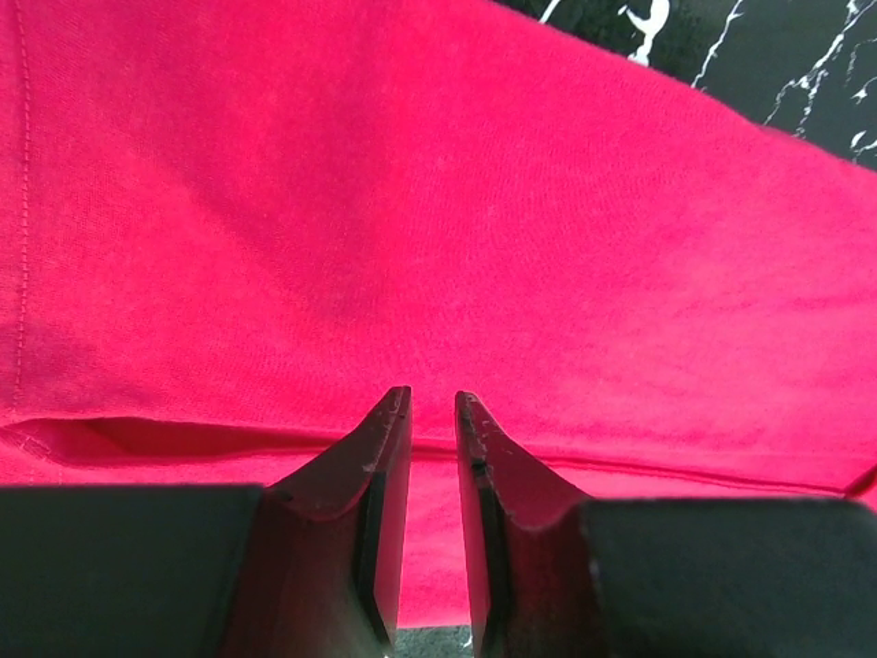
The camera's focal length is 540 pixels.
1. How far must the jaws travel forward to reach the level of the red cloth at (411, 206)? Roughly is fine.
The along-axis distance from the fingertips to the red cloth at (411, 206) works out to 0.05 metres.
